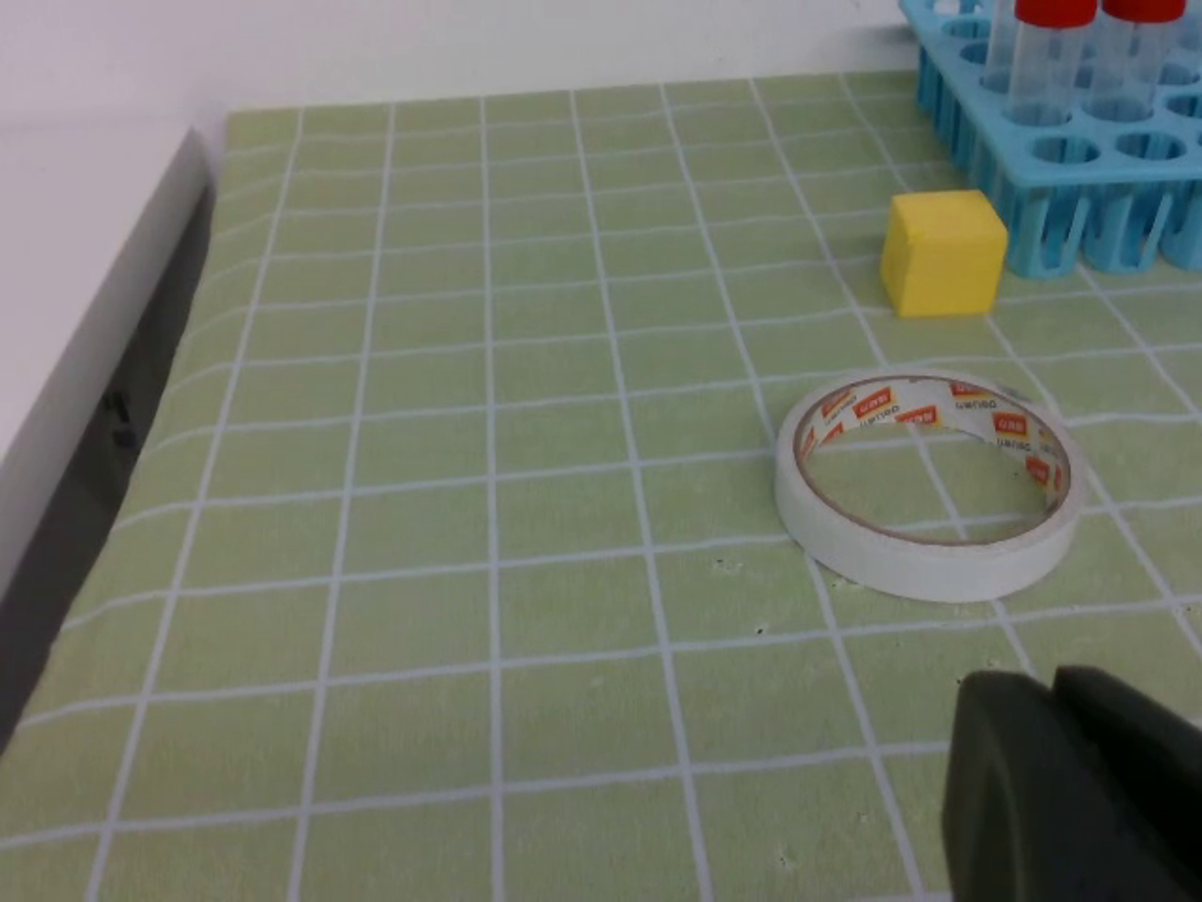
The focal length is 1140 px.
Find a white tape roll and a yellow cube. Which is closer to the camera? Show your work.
White tape roll: at (891, 562), depth ~ 34.1 cm
Yellow cube: at (945, 243), depth ~ 44.4 cm
Comparison: 34.1 < 44.4
Closer: white tape roll
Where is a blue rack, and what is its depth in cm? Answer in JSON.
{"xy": [1092, 186], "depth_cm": 45.7}
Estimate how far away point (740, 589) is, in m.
0.35
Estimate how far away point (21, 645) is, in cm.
43.5
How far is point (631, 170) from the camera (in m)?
0.58
